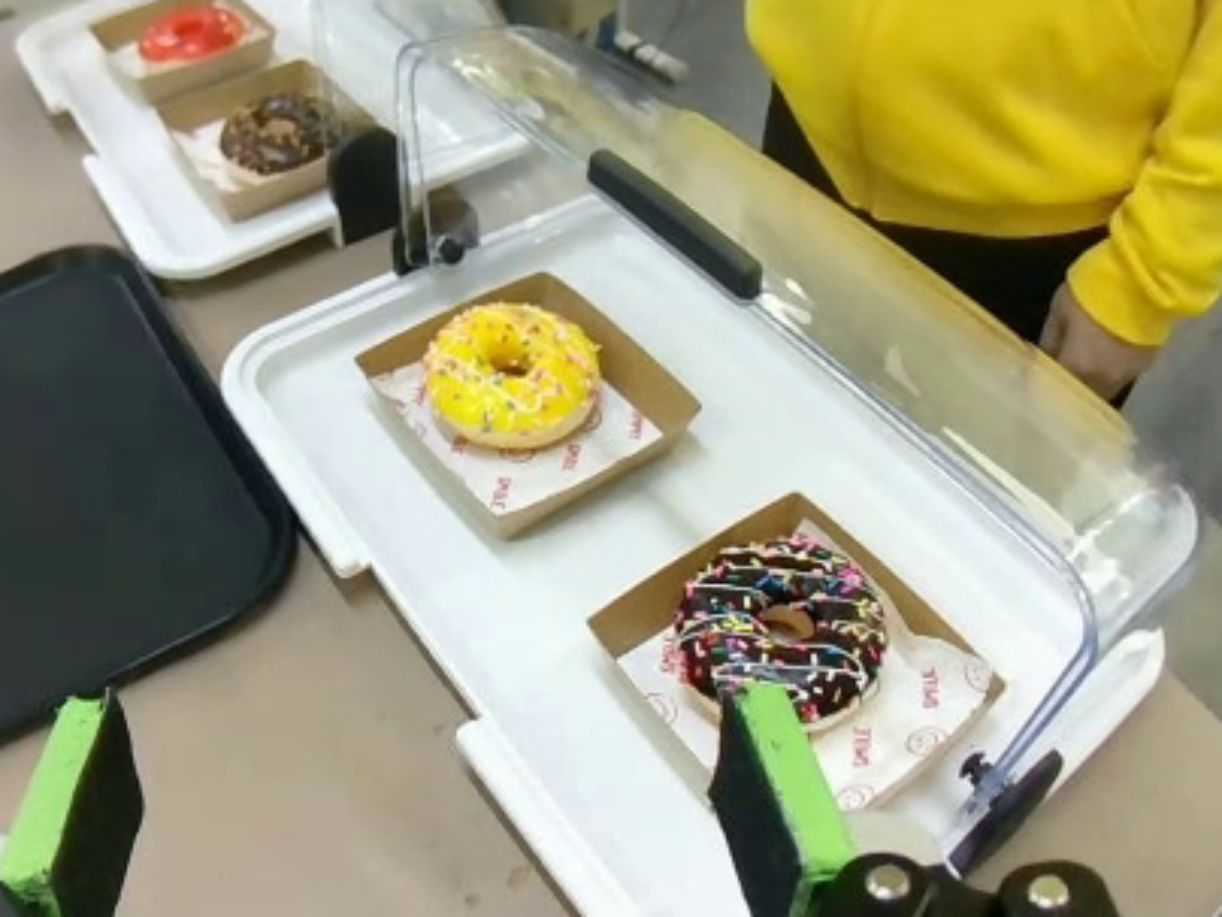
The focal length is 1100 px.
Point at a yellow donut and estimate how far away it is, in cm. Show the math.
Pixel: (509, 370)
Endpoints: (428, 375), (597, 375)
Apparent size = 597 - 428 = 169 px
True size ≈ 8.8 cm
Distance = focal length * true size / apparent size = 1100 * 8.8 / 169 = 57.3 cm
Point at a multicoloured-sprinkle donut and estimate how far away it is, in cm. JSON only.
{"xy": [784, 612], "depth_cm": 44.9}
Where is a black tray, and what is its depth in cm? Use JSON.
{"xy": [31, 506], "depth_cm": 56.3}
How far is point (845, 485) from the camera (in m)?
0.552
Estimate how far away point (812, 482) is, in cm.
55.5
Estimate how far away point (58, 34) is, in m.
0.939
